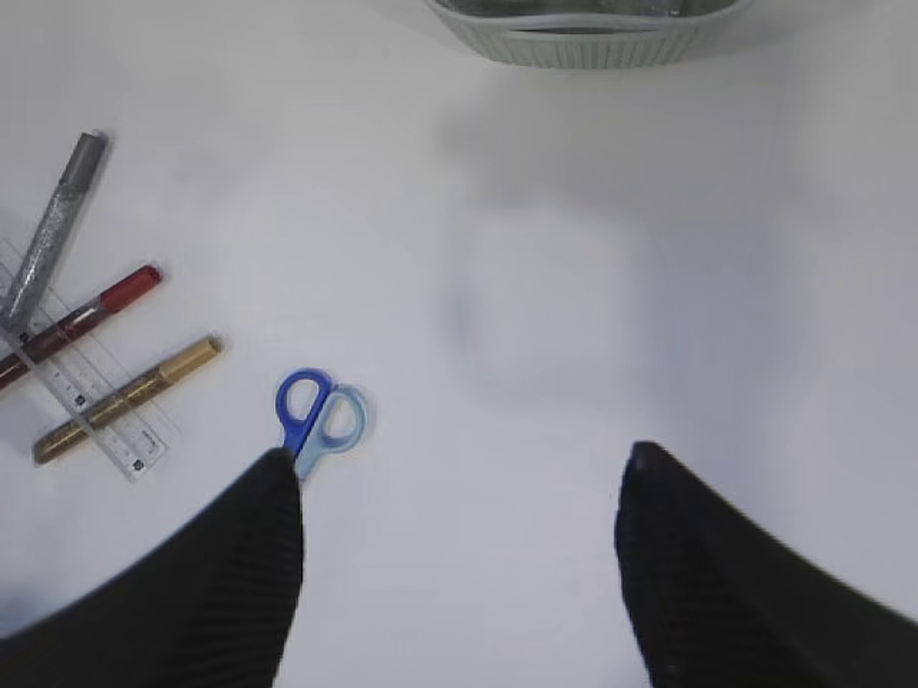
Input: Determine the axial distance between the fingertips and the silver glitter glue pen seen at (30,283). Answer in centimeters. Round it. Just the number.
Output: 29
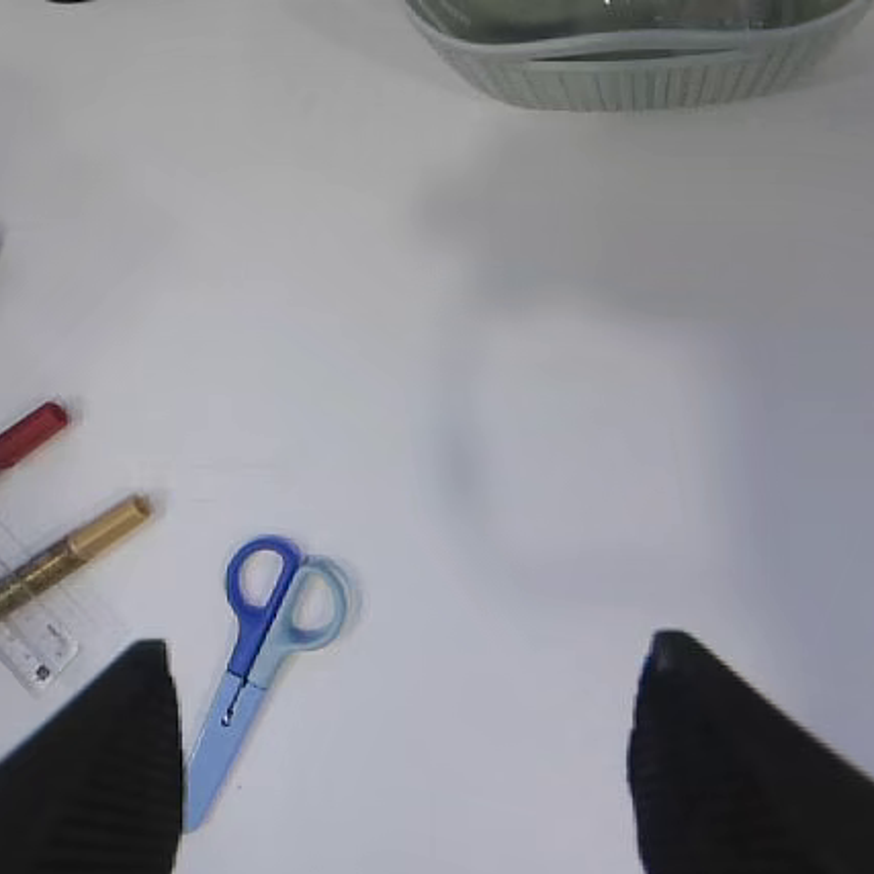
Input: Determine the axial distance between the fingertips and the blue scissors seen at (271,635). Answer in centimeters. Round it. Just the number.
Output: 23
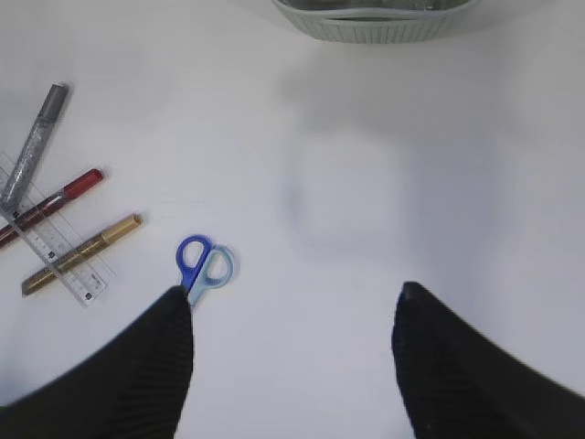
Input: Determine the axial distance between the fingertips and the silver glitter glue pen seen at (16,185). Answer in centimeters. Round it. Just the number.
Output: 29
